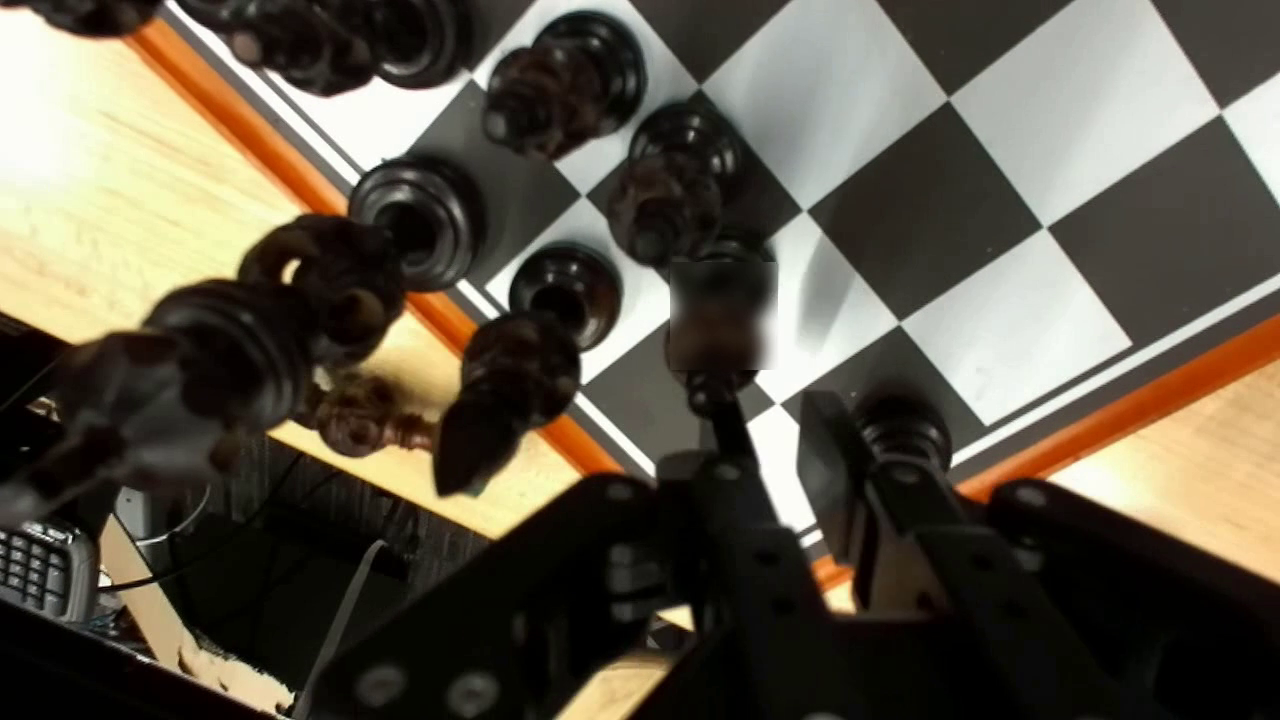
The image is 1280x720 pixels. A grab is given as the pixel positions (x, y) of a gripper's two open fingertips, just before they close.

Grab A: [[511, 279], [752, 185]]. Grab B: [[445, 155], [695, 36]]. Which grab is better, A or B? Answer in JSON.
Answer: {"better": "B", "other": "misses"}

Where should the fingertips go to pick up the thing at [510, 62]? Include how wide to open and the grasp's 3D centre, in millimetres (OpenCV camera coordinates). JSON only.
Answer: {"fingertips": [[501, 154], [634, 14]], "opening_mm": 38, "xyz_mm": [-15, -53, 143]}

